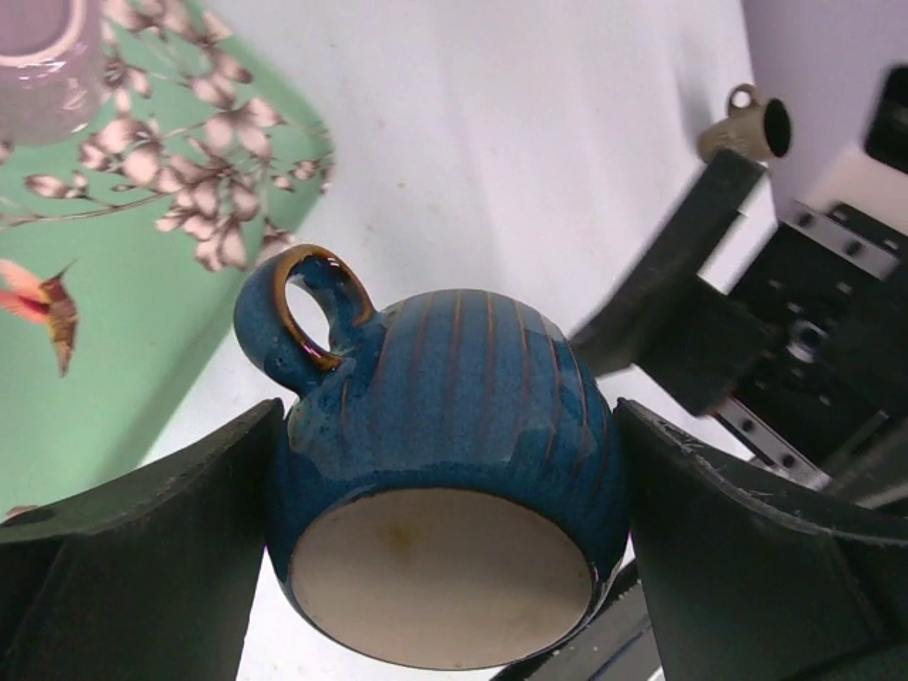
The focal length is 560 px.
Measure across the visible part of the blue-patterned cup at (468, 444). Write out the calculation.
Real size ≈ 7.2 cm
Edge pixels: (273, 475), (611, 423)
Size in the image = √((611 - 273)² + (475 - 423)²) = 342 px
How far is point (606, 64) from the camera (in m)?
0.581
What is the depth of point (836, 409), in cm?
21.4
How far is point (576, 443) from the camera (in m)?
0.108
